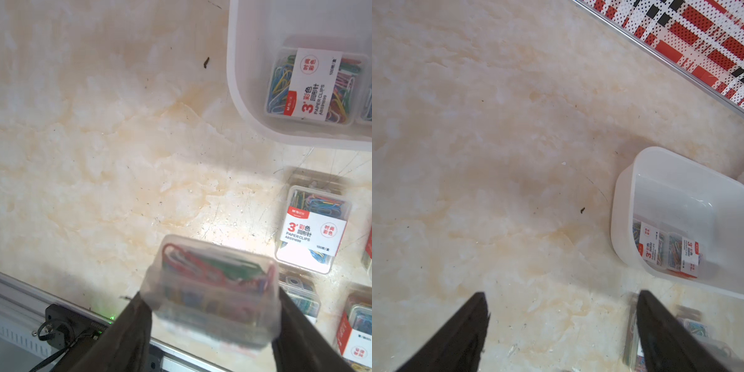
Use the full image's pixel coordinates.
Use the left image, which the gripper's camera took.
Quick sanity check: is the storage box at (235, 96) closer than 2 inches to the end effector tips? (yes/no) no
